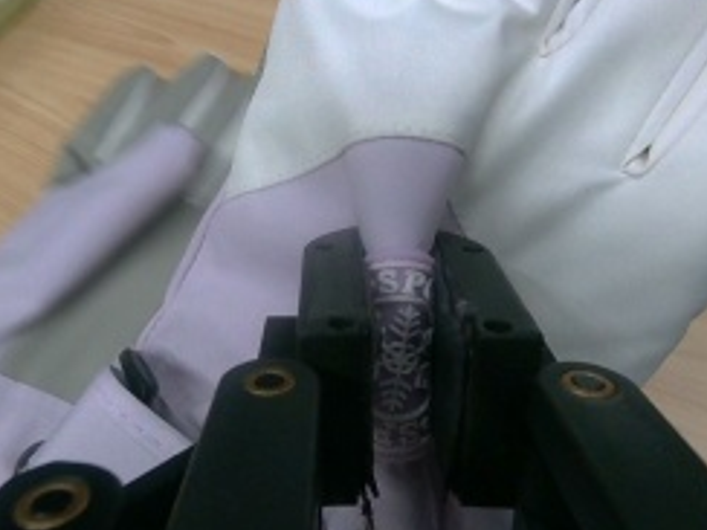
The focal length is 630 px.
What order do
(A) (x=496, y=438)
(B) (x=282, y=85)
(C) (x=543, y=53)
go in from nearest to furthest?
(A) (x=496, y=438) < (C) (x=543, y=53) < (B) (x=282, y=85)

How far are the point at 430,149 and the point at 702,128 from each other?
4.2cm

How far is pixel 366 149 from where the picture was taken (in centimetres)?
9.9

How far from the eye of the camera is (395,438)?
95 millimetres

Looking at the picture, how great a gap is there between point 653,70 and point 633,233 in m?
0.026

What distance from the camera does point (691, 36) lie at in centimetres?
10.0

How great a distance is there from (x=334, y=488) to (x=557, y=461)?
29 millimetres

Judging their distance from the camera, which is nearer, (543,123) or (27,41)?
(543,123)

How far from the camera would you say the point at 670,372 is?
24.9 centimetres

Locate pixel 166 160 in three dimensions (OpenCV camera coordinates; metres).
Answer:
(-0.077, -0.043, 0.256)

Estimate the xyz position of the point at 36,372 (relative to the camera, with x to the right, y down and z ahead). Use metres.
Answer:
(-0.125, 0.042, 0.242)

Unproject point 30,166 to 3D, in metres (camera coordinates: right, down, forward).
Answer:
(-0.175, -0.053, 0.333)

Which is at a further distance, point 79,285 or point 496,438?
point 79,285

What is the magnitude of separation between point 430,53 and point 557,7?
2.2 centimetres

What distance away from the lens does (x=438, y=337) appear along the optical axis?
0.090 m

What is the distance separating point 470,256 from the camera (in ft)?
0.314

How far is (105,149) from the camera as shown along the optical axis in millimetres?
301

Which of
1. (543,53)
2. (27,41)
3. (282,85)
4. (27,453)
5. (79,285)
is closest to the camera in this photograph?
(543,53)

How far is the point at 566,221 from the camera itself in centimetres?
10.7

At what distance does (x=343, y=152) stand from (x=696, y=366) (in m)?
0.204

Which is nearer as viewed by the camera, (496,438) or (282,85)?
(496,438)

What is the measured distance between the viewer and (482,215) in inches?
4.44
